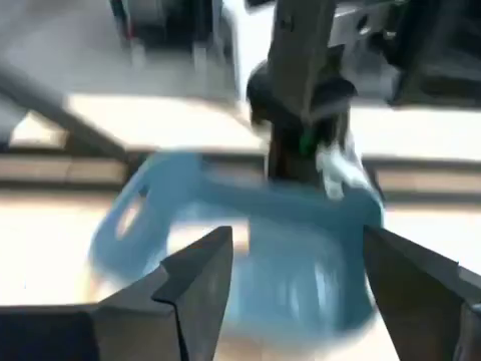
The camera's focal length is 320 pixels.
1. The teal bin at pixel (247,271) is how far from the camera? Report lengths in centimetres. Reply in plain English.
It's roughly 28.9 centimeters from the lens.
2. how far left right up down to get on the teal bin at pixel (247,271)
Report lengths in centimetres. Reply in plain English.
Move 2.9 centimeters to the left and 12.1 centimeters down.
